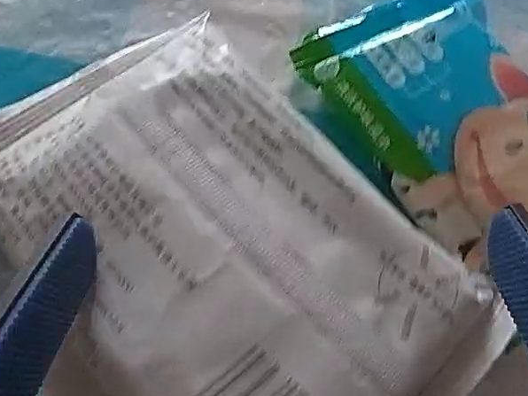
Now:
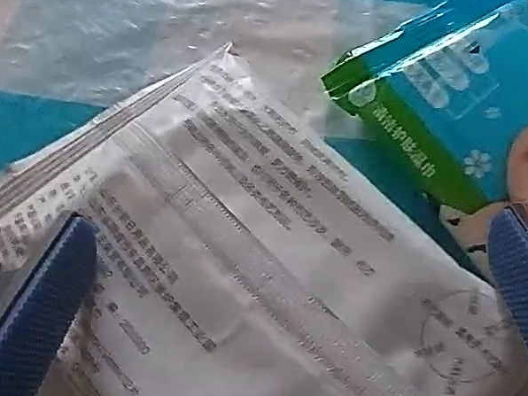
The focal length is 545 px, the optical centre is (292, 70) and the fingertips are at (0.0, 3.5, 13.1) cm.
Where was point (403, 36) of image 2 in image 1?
[366, 21]
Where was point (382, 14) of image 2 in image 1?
out of view
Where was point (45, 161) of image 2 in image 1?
[29, 110]
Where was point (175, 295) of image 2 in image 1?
[159, 237]
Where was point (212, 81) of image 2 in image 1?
[192, 45]
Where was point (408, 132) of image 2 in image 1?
[368, 106]
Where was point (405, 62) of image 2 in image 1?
[367, 44]
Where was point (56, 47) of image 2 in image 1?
[38, 4]
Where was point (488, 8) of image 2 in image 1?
[444, 3]
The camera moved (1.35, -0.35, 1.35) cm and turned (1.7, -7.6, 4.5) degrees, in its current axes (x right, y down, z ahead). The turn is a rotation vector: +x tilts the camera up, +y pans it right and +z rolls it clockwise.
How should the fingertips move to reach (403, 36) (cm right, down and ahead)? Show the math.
Match in image 1: (366, 21)
Lens distortion: small
Without the rotation = (366, 21) rotated by (-1.7, 7.6, -4.5) degrees = (437, 27)
Disparity in x = 437 − 403 = 34 px
Pixels from centre = 437 − 292 = 145 px
Depth = (focal length × move right − pixels from centre × move ahead) ÷ disparity = (545 × 1.35 − 145 × 1.35) ÷ 34 = (735.75 − 195.75) ÷ 34 = 540 ÷ 34 = 15.9 cm
Right of the camera = (x − centre x) × depth ÷ focal length = (403 − 292) × 15.9 ÷ 545 = 3.2 cm
Down from the camera = (y − centre y) × depth ÷ focal length = (36 − 70) × 15.9 ÷ 545 = -1.0 cm
Offset = (right, down, depth) − fingertips = (3.2, -1.0, 15.9) − (0.0, 3.5, 13.1) = (3.2, -4.5, 2.8) cm
Between the fingers? no
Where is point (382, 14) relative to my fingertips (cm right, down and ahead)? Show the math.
Match in image 1: out of view, so can't triangulate
Depth by eye ≈ 18.5 cm
Right of the camera = (x − centre x) × depth ÷ focal length = (382 − 292) × 18.5 ÷ 545 = 3.1 cm
Down from the camera = (y − centre y) × depth ÷ focal length = (14 − 70) × 18.5 ÷ 545 = -1.9 cm
Offset = (right, down, depth) − fingertips = (3.1, -1.9, 18.5) − (0.0, 3.5, 13.1) = (3.1, -5.4, 5.4) cm
Between the fingers? no
